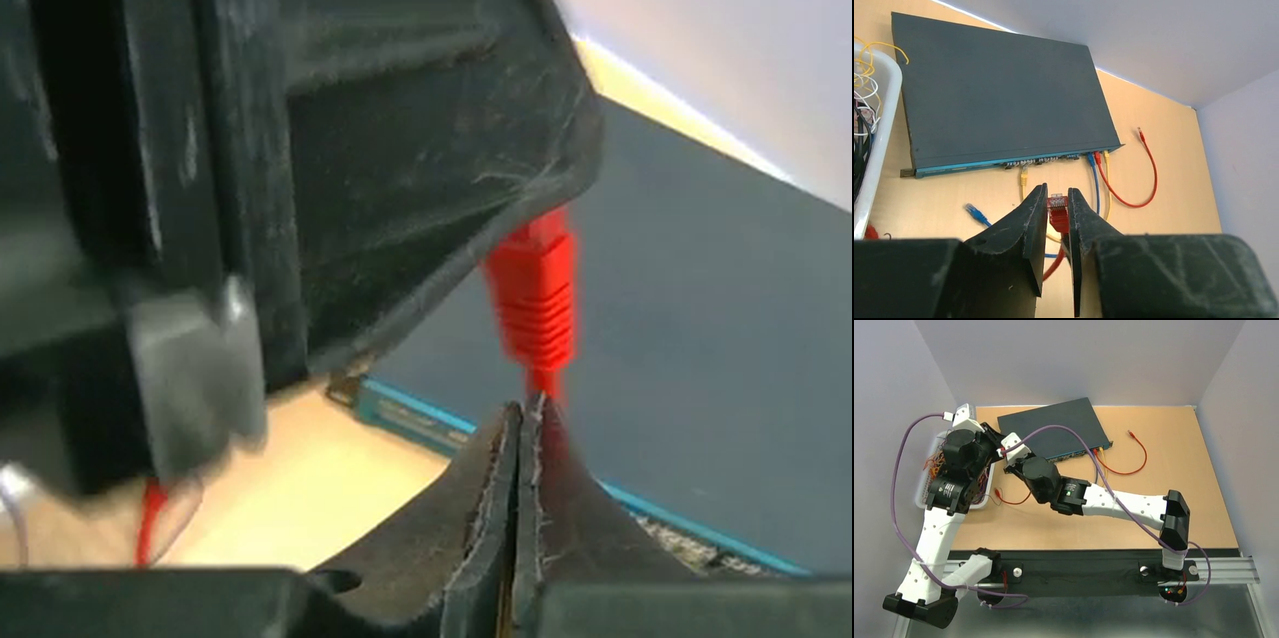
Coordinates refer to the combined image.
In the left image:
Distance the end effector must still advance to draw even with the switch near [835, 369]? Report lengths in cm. 23.2 centimetres
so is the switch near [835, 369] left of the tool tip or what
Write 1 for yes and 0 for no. 0
